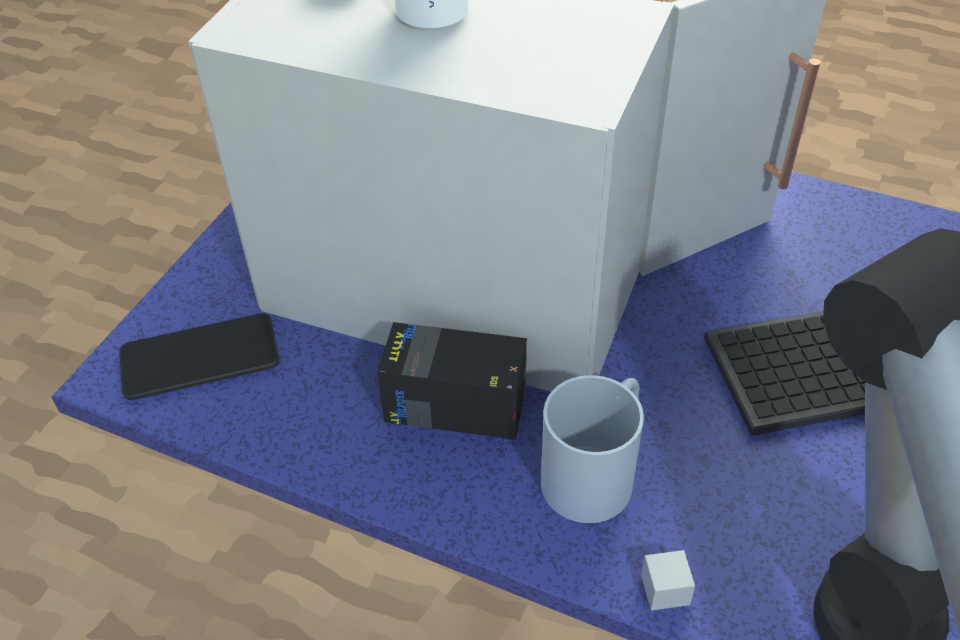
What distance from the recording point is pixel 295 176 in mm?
942

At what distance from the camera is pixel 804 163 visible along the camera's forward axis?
8.411ft

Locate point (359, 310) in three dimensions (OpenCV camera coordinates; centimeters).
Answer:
(-12.5, -1.0, 105.2)

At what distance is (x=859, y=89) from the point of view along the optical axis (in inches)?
109.11

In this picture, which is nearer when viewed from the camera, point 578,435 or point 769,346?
point 578,435

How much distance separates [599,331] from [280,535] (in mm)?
1093

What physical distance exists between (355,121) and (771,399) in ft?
1.58

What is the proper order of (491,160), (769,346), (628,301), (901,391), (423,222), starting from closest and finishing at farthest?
(901,391) → (491,160) → (423,222) → (769,346) → (628,301)

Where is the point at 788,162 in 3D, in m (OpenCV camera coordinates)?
(0.326, -0.166, 1.074)

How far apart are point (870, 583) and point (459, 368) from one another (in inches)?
15.58

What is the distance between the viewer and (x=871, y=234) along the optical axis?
1179mm

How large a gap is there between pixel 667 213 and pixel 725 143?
0.09m

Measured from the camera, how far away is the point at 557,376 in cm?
101.1

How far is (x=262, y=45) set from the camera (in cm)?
86.8

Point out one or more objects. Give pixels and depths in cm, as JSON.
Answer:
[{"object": "phone", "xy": [197, 356], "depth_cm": 106.4}, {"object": "box", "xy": [453, 380], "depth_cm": 94.4}]

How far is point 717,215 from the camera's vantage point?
1.13 m

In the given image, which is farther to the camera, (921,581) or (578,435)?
(578,435)

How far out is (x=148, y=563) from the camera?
183.9cm
